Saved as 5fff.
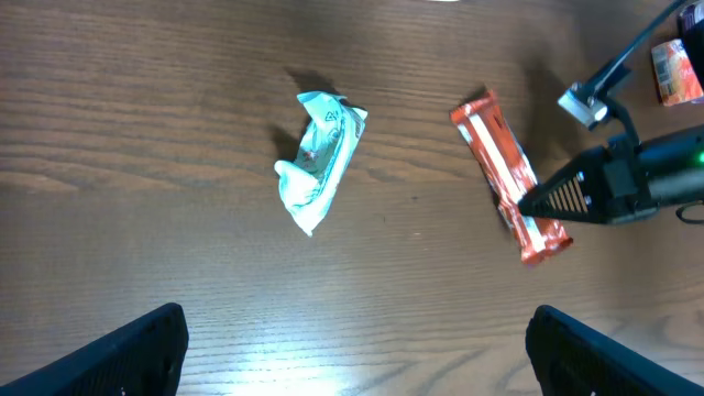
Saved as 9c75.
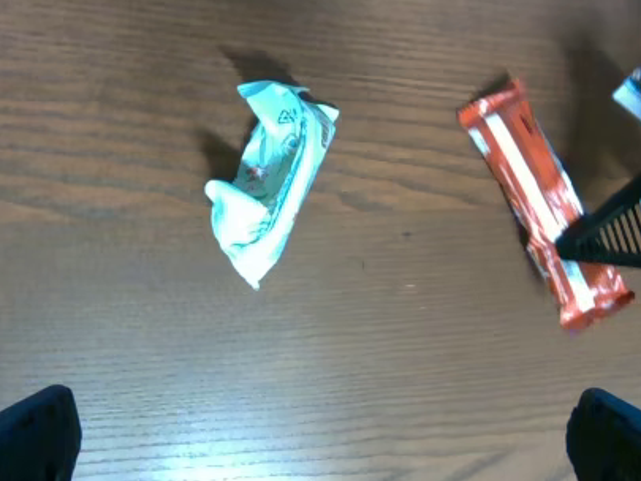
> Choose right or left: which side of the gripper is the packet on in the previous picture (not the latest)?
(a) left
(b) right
(b) right
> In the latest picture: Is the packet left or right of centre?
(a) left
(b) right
(b) right
